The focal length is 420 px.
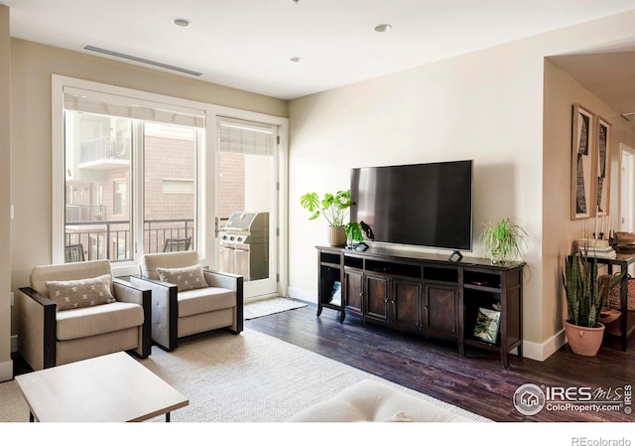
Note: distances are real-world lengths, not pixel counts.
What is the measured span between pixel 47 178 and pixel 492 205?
12.9 ft

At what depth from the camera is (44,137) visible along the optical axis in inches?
145

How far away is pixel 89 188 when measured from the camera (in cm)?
407

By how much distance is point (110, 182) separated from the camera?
13.8 feet

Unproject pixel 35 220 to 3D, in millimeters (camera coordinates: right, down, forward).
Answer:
(-2460, -26, 3658)

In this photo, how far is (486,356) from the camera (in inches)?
137

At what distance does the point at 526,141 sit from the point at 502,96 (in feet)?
1.50

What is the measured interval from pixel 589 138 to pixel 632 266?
10.7ft

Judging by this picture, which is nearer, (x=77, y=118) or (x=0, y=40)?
(x=0, y=40)

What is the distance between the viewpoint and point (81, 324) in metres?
3.09

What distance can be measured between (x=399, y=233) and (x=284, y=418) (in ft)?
7.37

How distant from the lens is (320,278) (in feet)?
15.3

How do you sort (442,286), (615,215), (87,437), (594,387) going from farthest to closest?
1. (615,215)
2. (442,286)
3. (594,387)
4. (87,437)

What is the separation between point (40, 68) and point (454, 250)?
3.97 metres

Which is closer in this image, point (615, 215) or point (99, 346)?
point (99, 346)

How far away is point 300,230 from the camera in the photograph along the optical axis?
5.50 metres

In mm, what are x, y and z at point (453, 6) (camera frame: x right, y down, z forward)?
(951, -1507, 2926)

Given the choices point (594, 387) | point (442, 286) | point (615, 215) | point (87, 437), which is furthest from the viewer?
point (615, 215)

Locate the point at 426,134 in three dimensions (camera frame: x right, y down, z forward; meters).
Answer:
(1.08, -0.88, 4.17)

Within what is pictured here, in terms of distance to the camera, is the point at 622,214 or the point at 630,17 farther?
the point at 622,214

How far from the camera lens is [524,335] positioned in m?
3.52

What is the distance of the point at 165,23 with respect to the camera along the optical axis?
3242 millimetres

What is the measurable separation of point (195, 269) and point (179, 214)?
0.84 m
